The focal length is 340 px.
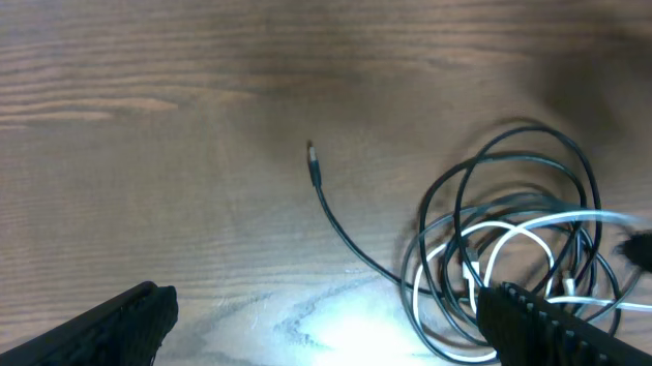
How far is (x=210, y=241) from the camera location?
304mm

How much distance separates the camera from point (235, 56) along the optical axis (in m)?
0.316

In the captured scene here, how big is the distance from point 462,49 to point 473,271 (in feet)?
0.684

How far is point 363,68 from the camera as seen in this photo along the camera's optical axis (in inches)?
12.49

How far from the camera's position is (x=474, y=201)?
310mm

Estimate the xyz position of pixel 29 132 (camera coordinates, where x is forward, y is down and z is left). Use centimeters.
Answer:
(30.8, -4.6, 27.2)

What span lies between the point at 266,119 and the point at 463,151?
7.32 inches

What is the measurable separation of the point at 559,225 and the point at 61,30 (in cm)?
50.2

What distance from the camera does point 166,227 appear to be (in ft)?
0.998

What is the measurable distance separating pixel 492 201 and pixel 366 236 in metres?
0.122

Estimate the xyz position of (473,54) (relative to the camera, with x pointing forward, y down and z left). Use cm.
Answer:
(32.0, -12.4, -14.2)

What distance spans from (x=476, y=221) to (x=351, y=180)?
0.402 feet

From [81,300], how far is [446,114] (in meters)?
0.373

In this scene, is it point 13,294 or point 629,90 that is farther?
point 629,90

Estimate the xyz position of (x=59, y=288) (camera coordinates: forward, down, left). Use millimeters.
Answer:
(299, 95, 238)

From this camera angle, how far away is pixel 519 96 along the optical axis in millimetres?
318

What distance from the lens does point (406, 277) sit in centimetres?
30.5

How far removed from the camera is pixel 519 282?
30.6 cm

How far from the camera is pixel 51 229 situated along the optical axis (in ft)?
0.992
